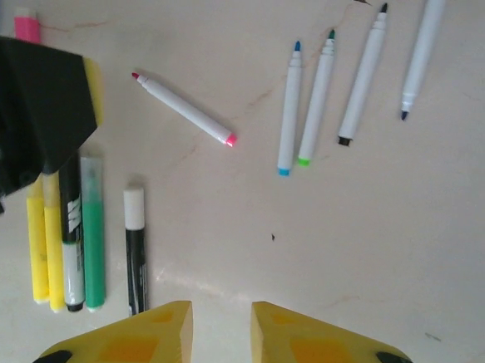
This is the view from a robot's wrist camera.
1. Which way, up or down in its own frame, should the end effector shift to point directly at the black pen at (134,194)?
down
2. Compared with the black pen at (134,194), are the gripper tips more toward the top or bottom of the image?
bottom
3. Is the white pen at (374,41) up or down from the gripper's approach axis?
up
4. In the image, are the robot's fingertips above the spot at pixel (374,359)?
yes
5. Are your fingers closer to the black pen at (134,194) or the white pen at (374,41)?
black pen
